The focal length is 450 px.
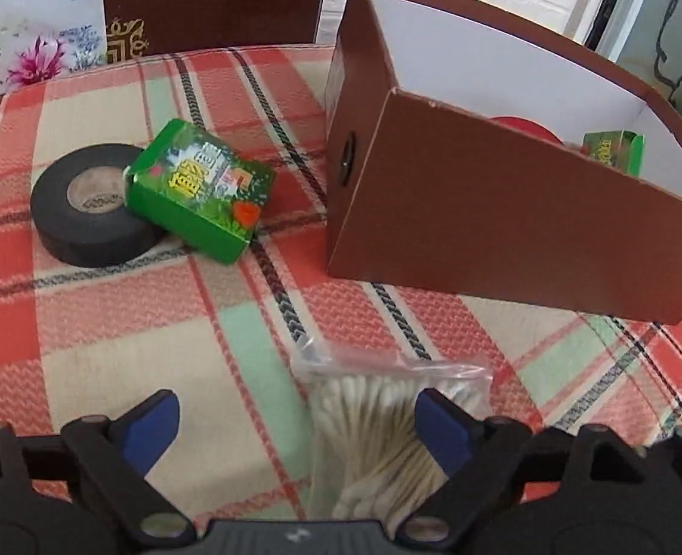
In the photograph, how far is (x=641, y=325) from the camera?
257mm

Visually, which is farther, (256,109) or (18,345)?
(256,109)

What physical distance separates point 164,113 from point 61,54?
138 mm

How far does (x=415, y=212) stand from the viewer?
18.0 cm

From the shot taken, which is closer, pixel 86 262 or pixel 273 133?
pixel 86 262

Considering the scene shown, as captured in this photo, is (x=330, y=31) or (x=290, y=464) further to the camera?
(x=330, y=31)

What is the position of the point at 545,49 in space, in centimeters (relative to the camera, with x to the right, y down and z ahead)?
(16.1, -17.4, 28.4)

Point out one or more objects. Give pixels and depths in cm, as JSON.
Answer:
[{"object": "checked cloth", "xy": [10, 327], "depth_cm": 15.4}, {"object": "black tape roll", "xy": [90, 214], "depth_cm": 18.6}, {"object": "green box", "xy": [204, 190], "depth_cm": 19.7}, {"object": "brown box", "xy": [487, 208], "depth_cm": 17.6}]

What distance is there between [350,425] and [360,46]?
6.78 inches

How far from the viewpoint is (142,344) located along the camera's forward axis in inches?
6.68

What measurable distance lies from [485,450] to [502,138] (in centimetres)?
10.8

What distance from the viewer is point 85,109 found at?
0.837ft

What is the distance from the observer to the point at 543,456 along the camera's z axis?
0.267 feet

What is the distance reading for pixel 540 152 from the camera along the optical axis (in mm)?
149

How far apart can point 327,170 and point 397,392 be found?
0.14 metres

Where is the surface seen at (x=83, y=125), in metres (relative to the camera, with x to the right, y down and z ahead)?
(-0.165, -0.102, 0.245)

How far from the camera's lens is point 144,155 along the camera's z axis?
0.610 ft

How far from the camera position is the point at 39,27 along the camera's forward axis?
0.25 meters
